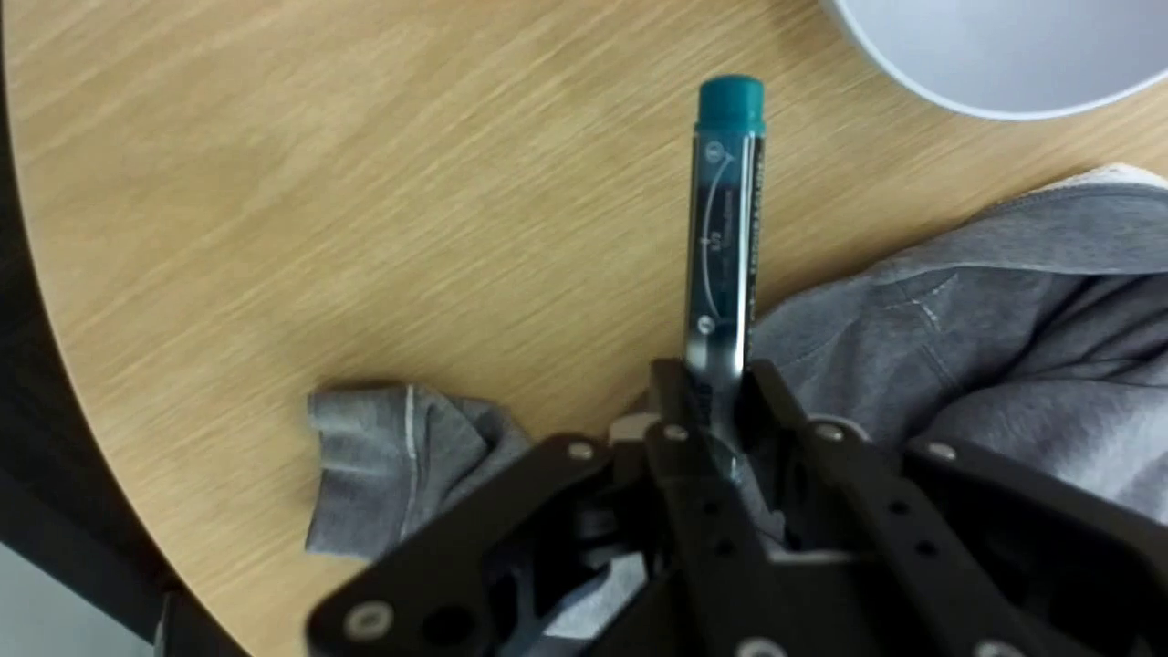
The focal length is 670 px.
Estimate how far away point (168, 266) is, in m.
0.26
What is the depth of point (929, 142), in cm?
27.1
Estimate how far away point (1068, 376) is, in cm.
28.5
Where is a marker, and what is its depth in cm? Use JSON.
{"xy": [725, 229], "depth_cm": 14.5}
